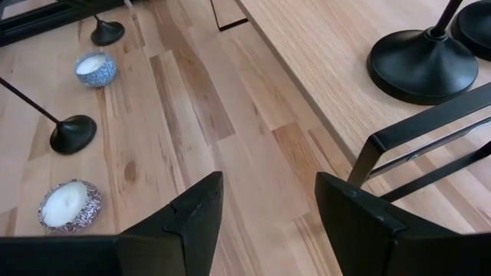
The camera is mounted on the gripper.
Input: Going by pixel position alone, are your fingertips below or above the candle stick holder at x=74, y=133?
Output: Below
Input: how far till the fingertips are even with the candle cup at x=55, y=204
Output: About 0.149 meters
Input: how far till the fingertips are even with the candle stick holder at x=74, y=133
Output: About 0.250 meters
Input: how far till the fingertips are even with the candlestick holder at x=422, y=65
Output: About 0.073 meters
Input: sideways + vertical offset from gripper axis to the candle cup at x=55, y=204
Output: Left: 0.243 meters, then down: 0.121 meters
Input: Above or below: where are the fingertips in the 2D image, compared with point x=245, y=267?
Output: Above
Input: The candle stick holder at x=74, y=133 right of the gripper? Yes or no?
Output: No
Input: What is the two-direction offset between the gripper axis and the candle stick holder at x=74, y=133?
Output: Left: 0.274 meters, then down: 0.066 meters
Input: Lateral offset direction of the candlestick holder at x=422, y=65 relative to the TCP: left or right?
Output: Right
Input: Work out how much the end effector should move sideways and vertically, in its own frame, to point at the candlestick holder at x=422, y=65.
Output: Right: 0.102 meters, then up: 0.044 meters
